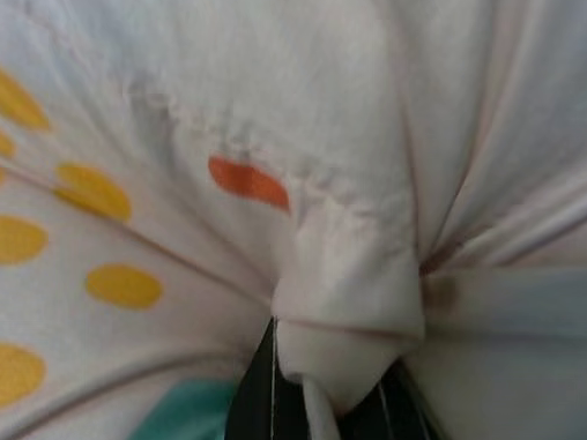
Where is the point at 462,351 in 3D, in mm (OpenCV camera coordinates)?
(27, 21, 77)

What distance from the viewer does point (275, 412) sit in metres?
0.066

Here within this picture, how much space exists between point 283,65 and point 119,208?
0.044 metres

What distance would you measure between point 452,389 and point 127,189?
6.7 cm

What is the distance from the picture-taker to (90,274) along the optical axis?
3.25 inches

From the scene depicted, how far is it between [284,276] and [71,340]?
0.037 meters

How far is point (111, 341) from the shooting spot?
0.253 ft

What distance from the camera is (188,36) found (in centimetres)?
6.7

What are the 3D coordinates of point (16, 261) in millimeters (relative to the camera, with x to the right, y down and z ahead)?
(-49, 7, 80)

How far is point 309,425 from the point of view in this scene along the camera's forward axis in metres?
0.065

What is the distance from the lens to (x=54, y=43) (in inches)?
3.00

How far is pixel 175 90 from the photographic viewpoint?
2.82 inches

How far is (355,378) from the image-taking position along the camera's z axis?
6.9cm

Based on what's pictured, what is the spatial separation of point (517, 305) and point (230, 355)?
48mm

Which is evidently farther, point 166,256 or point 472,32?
point 166,256

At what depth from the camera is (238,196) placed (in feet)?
0.255

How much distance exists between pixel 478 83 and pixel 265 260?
0.043 meters

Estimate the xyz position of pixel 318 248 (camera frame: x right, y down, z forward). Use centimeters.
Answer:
(0.3, 0.4, 6.8)

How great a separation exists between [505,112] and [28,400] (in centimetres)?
8.1
